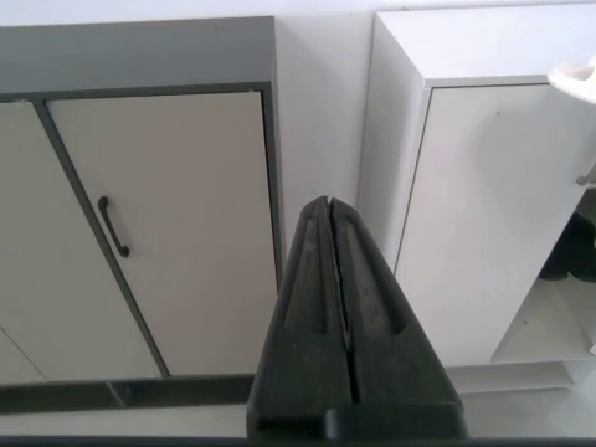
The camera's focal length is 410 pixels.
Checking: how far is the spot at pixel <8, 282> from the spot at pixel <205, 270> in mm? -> 331 millimetres
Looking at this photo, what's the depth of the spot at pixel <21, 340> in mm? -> 778 millimetres
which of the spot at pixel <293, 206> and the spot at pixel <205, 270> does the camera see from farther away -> The spot at pixel <293, 206>
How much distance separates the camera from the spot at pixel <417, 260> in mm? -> 673 millimetres
